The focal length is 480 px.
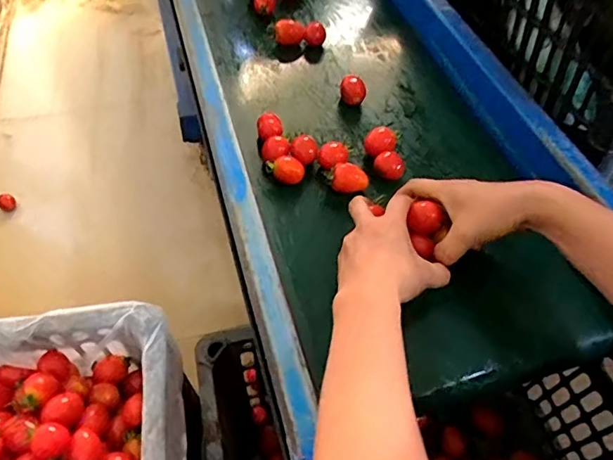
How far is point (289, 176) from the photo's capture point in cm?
51.7

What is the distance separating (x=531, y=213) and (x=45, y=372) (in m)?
0.477

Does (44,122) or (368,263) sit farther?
(44,122)

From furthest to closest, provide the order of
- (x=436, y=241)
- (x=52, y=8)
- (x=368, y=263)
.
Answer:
(x=52, y=8) → (x=436, y=241) → (x=368, y=263)

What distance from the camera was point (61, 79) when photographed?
1.065m

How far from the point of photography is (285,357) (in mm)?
364

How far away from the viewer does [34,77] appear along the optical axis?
106.3cm

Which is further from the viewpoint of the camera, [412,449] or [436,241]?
[436,241]

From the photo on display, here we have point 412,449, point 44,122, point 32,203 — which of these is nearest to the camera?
point 412,449

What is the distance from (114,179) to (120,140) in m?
0.094

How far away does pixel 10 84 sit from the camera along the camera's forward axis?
104.6 centimetres

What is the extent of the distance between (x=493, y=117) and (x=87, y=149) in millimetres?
772

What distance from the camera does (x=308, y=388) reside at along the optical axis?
35.1cm

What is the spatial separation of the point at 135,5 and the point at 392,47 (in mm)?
835

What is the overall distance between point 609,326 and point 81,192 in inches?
33.85

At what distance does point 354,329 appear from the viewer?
342 millimetres

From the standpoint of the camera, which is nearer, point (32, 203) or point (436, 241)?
point (436, 241)

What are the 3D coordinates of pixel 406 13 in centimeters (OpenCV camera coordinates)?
(13.9, -30.0, 67.1)

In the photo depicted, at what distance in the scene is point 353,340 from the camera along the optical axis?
334mm

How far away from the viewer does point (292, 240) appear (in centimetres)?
48.9

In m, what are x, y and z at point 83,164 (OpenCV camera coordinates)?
(-0.438, -0.129, 0.946)

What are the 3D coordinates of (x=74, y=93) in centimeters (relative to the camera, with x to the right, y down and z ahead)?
(-50.2, -29.6, 104.5)

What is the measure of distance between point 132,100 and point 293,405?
86.4cm
